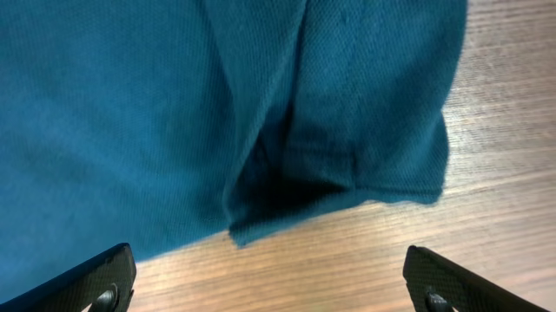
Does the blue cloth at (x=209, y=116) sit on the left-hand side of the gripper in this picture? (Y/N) Y.
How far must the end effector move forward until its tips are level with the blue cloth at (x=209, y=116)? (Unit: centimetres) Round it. Around 3 cm to go.
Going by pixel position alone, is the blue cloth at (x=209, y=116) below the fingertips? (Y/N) N.
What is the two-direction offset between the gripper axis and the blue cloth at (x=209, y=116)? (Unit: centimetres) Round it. It's 3 cm left and 4 cm up in the gripper's frame.
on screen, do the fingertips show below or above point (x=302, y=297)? The fingertips appear above point (x=302, y=297) in the picture.
